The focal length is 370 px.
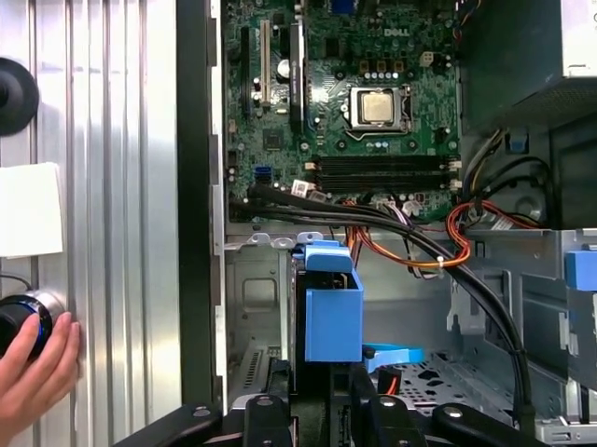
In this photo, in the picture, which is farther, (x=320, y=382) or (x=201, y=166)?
(x=201, y=166)

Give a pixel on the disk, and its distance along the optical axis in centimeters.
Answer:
(333, 318), 12.2 centimeters

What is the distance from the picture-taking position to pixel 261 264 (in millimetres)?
397

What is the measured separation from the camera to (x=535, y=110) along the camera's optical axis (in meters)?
0.320

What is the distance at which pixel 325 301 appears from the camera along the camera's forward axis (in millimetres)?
122

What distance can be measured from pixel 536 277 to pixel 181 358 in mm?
257

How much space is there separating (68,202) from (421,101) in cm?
39.5

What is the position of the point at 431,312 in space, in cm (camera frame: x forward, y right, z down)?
(40.5, 14.6, 9.3)

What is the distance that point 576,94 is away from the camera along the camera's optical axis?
11.14 inches

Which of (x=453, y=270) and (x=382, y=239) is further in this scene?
(x=382, y=239)

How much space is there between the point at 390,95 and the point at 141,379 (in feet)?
1.329

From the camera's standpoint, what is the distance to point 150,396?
0.399 metres

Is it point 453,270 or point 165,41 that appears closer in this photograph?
point 453,270

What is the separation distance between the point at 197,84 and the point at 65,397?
0.370 m

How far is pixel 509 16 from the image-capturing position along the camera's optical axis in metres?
0.310

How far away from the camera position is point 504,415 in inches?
10.32

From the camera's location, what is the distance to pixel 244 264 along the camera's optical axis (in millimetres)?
396

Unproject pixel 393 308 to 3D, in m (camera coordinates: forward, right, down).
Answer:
(0.404, 0.103, 0.089)
